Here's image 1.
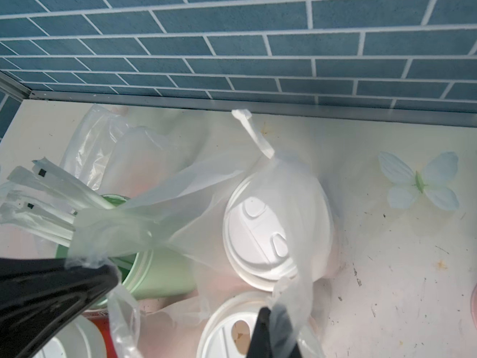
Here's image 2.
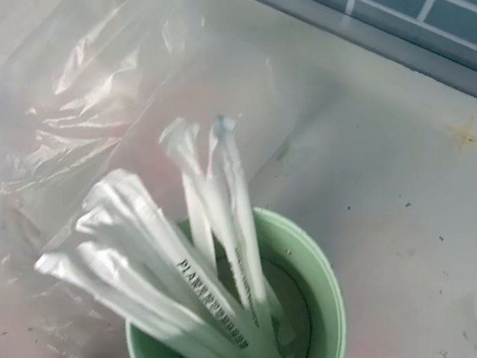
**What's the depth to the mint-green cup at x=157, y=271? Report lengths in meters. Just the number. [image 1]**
0.279

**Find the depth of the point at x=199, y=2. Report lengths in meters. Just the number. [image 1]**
0.315

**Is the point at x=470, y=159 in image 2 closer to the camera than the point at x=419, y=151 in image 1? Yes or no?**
no

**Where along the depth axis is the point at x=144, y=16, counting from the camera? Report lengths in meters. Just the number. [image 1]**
0.365

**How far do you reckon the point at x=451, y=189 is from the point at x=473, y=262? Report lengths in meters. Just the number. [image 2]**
0.056

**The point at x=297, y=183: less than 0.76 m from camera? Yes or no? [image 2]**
yes

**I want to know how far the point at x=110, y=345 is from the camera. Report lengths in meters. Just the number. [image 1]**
0.240

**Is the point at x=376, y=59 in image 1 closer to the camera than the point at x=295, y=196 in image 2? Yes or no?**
yes

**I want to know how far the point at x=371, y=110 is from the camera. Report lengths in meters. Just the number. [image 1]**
0.386

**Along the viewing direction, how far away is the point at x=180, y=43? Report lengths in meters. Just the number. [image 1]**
0.393

